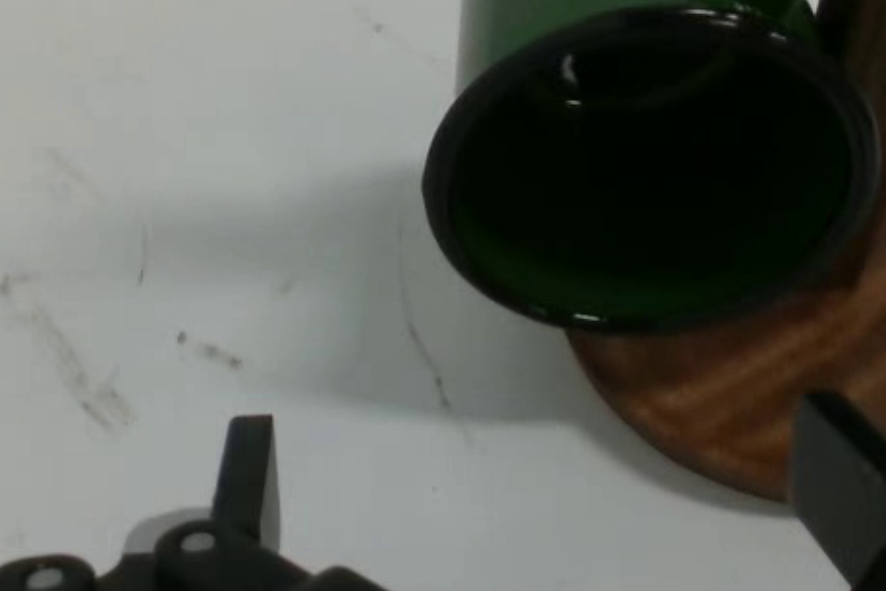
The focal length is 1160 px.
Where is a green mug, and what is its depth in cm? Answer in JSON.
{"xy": [655, 161], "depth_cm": 31.0}
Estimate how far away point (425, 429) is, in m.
0.322
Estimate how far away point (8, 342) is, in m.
0.362
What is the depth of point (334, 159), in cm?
38.6
